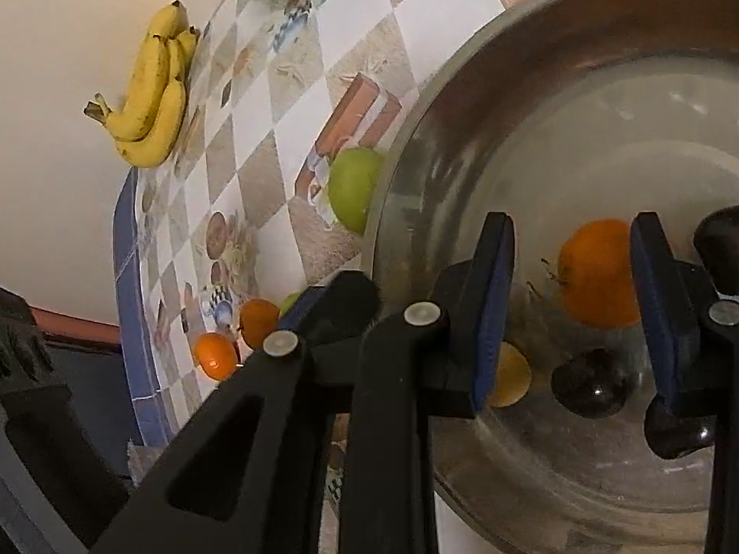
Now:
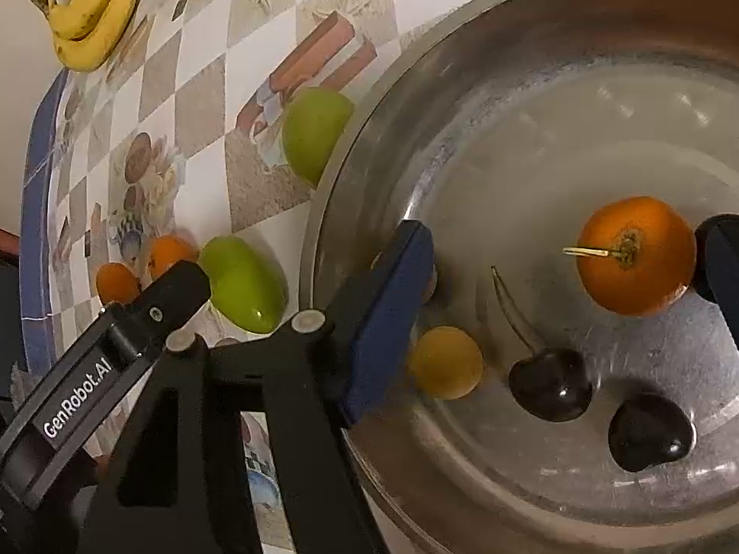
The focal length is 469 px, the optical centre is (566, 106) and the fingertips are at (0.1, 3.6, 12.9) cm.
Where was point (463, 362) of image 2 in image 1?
[510, 372]
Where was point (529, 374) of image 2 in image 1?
[565, 377]
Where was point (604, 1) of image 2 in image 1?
[580, 18]
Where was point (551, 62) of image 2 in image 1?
[549, 83]
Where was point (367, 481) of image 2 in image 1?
[441, 485]
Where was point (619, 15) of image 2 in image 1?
[599, 28]
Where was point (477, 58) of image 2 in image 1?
[481, 94]
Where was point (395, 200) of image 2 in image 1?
[437, 234]
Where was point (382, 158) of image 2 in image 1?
[419, 200]
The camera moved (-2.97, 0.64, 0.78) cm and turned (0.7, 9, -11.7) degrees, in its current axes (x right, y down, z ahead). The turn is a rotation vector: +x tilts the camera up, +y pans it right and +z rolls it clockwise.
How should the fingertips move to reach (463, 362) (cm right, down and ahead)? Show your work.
Match in image 1: (510, 372)
Lens distortion: large, but it has little effect on this depth
Corrected for the turn = (510, 372) rotated by (-0.7, -9, 11.7) degrees = (376, 365)
Disparity in x = 376 - 463 = -87 px
Pixels from centre = 376 - 566 = -190 px
Depth = (focal length * move right - pixels from centre * move ahead) / disparity = (469 * (-2.97) - (-190) * 0.78) / (-87) = (-1392.93 - (-148.2)) / (-87) = -1244.73 / (-87) = 14.3 cm
Right of the camera: about -3.6 cm
Down from the camera: about 8.9 cm
From the fingertips = (right, down, depth) - fingertips = (-3.6, 8.9, 14.3) - (0.1, 3.6, 12.9) = (-3.7, 5.3, 1.4) cm
If I closed now, would that point be between the fingertips? no
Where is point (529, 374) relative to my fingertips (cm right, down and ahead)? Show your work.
Match in image 1: (565, 377)
Lens distortion: large, but it has little effect on this depth
Corrected for the turn = (565, 377) rotated by (-0.7, -9, 11.7) degrees = (433, 377)
Disparity in x = 433 - 529 = -96 px
Pixels from centre = 433 - 566 = -133 px
Depth = (focal length * move right - pixels from centre * move ahead) / disparity = (469 * (-2.97) - (-133) * 0.78) / (-96) = (-1392.93 - (-103.74)) / (-96) = -1289.19 / (-96) = 13.4 cm
Right of the camera: about -1.2 cm
Down from the camera: about 8.7 cm
From the fingertips = (right, down, depth) - fingertips = (-1.2, 8.7, 13.4) - (0.1, 3.6, 12.9) = (-1.3, 5.1, 0.5) cm
If I closed now, would that point be between the fingertips? no
